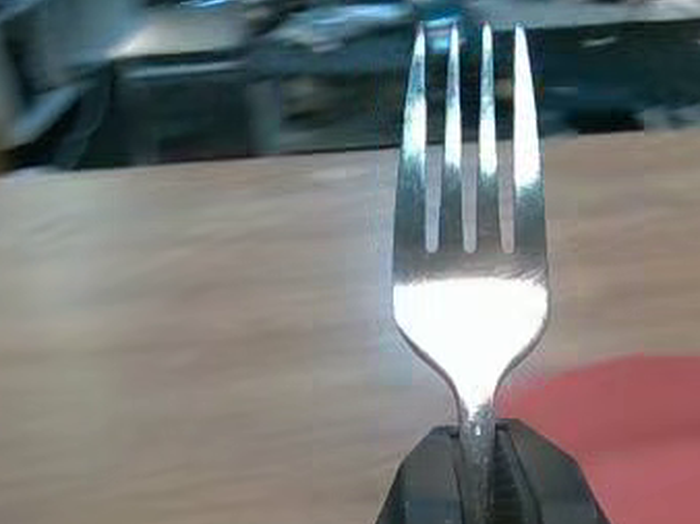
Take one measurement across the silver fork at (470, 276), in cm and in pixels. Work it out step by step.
Physical span ≈ 2.4 cm
Edges: (394, 276), (547, 276)
Span in the image = 547 − 394 = 153 px
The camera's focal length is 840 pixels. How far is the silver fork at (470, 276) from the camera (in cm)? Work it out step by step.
Distance = focal length × physical span ÷ span in the image = 840 × 2.4 ÷ 153 = 13.2 cm
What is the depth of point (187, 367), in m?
0.36
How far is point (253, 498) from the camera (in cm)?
29.0
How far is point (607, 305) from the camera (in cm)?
38.5
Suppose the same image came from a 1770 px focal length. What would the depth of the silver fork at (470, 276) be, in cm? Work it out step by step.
Distance = focal length × physical span ÷ span in the image = 1770 × 2.4 ÷ 153 = 27.8 cm
